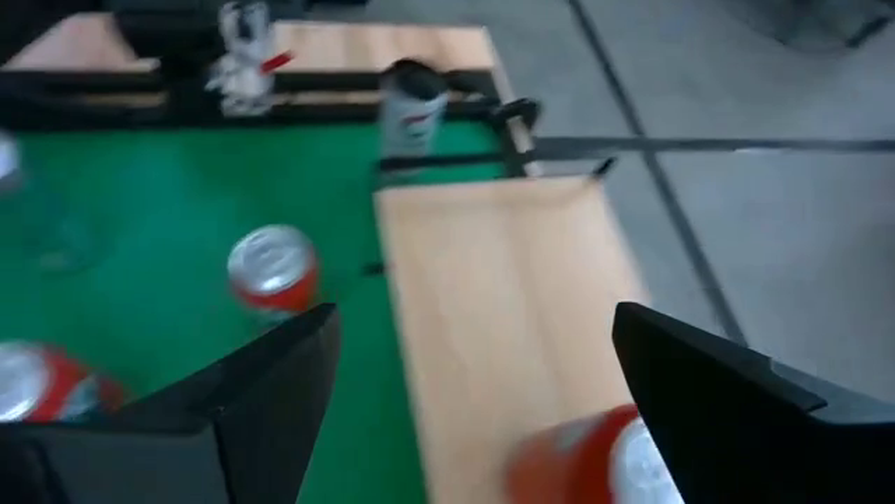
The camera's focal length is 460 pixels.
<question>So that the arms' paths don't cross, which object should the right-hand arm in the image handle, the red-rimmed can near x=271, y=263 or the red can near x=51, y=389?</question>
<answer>the red-rimmed can</answer>
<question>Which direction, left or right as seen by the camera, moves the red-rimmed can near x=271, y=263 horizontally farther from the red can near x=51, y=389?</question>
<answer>right</answer>
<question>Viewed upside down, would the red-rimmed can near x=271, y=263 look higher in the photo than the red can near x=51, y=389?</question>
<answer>no</answer>
